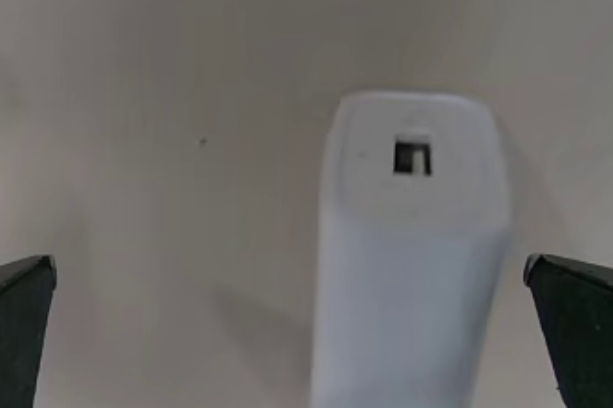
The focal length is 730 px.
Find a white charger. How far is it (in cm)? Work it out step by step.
Position in the image: (407, 286)
Endpoints: (315, 284), (492, 292)
Span in pixels = √((492 - 315)² + (292 - 284)²) = 177 px
Real span ≈ 2.4 cm
Distance = focal length · real span / span in pixels = 730 · 2.4 / 177 = 9.9 cm
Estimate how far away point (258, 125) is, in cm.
11.7
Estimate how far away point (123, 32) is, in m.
0.111
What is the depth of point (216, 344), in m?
0.142
